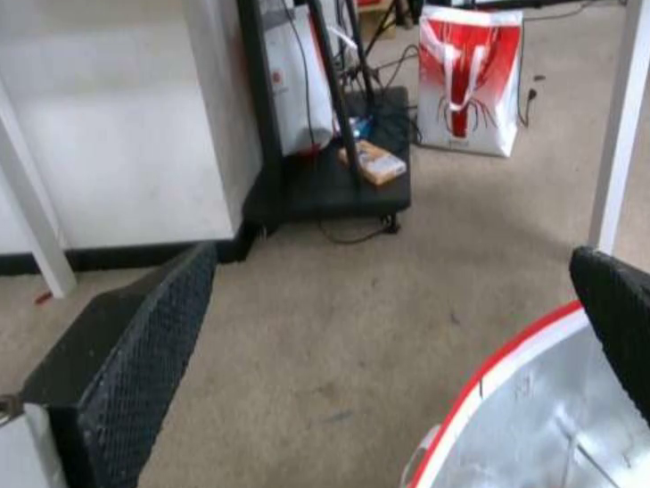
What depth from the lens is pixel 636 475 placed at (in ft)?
1.293

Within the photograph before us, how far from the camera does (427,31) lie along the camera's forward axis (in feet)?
3.956

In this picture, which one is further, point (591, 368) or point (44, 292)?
point (44, 292)

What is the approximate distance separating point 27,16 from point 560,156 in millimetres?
1286

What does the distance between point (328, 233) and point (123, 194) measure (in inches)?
18.59

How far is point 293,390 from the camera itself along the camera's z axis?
0.742 m

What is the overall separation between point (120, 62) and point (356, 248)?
22.29 inches

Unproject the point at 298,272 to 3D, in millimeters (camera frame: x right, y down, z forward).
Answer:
(-58, 49, 971)

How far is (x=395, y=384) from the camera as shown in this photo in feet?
2.346

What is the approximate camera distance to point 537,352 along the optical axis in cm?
34.2

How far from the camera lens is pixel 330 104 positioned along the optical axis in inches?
43.55

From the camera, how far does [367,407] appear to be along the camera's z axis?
0.693 metres

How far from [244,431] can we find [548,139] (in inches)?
42.39

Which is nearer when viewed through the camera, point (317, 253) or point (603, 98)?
point (317, 253)

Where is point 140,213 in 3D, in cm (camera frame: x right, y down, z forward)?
(-42.3, -5.2, 102.4)

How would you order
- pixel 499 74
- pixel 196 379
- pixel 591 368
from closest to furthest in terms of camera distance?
pixel 591 368
pixel 196 379
pixel 499 74

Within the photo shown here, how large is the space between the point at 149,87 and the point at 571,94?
1.367m

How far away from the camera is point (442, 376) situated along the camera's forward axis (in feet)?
2.331

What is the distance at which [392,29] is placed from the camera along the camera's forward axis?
2.351 metres

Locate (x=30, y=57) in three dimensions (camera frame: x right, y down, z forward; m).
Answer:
(-0.589, -0.281, 0.900)

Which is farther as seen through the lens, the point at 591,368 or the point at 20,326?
the point at 20,326

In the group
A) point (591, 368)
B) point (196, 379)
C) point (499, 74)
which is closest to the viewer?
point (591, 368)

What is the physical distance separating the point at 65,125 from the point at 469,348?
35.20 inches
